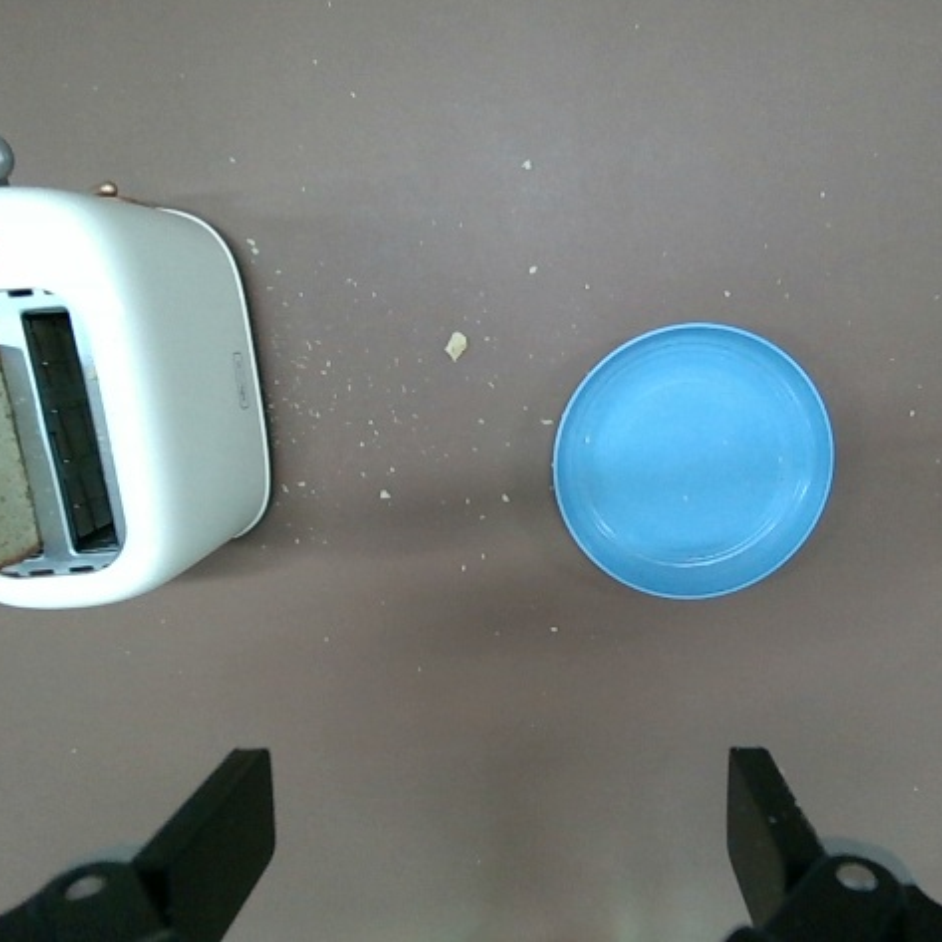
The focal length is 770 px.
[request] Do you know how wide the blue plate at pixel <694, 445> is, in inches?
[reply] 7.8 inches
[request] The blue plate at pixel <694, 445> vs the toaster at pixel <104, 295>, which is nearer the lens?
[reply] the toaster
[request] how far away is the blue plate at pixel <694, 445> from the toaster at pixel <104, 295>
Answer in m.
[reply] 0.378 meters
